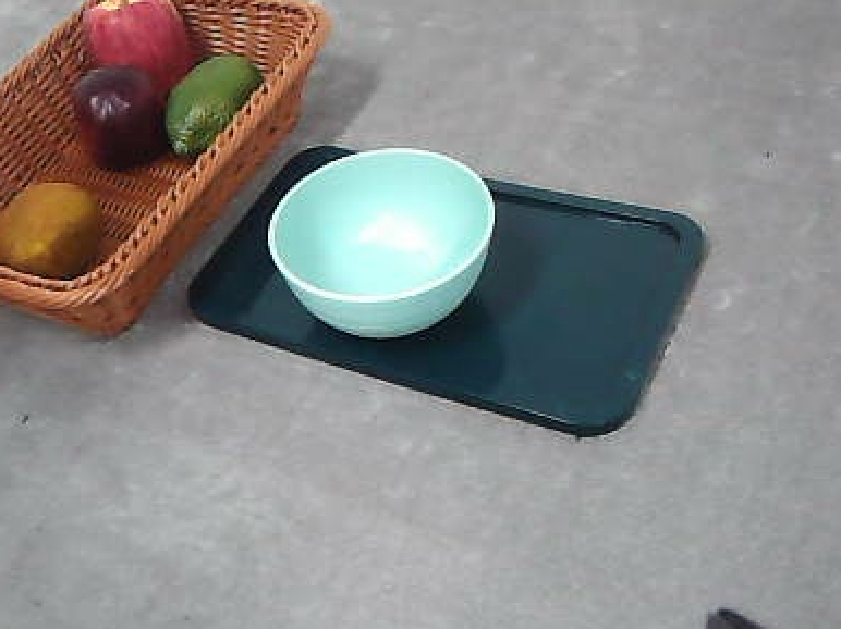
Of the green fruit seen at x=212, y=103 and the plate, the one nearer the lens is the plate.
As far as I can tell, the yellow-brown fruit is 57 cm from the camera.
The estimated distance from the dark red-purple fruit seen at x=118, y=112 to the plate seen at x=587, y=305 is 32 cm.
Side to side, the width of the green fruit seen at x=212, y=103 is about 4 cm.
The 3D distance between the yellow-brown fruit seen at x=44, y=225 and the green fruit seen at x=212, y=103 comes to 13 cm.
